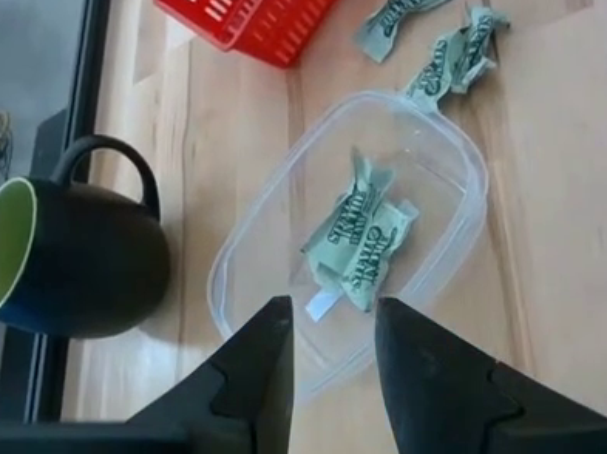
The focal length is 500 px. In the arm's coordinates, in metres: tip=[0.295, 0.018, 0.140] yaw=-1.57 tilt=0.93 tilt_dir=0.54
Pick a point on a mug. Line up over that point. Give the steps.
Mug: at (70, 255)
Spot straight below the gripper: (498, 381)
Error right in the image: about -0.203 m
Error up in the image: about 0.076 m
Image right, in the arm's axes = (cos(yaw), sin(yaw)) = (cos(-1.57), sin(-1.57)) = (0.001, -1.000)
Image up, in the arm's axes = (-sin(yaw), cos(yaw)) = (1.000, 0.001)
Move = error right * image right + error up * image up = -0.203 * (0.001, -1.000) + 0.076 * (1.000, 0.001) = (0.076, 0.203) m
Target = tip + move = (0.295, 0.018) + (0.076, 0.203) = (0.371, 0.221) m
Length of the move = sqrt(0.076^2 + 0.203^2) = 0.217 m
Lined up already (within 0.02 m)? 0.217 >= 0.02, so no
